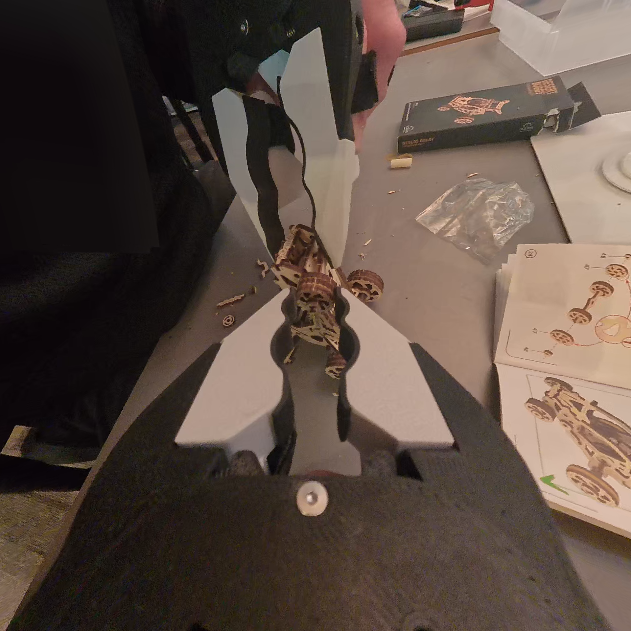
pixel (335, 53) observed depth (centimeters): 10.8
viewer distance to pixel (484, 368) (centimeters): 19.4
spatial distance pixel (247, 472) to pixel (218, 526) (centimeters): 1.1
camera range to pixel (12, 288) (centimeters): 18.0
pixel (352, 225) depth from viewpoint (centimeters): 31.1
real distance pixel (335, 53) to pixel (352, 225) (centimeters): 20.6
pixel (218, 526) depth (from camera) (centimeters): 4.6
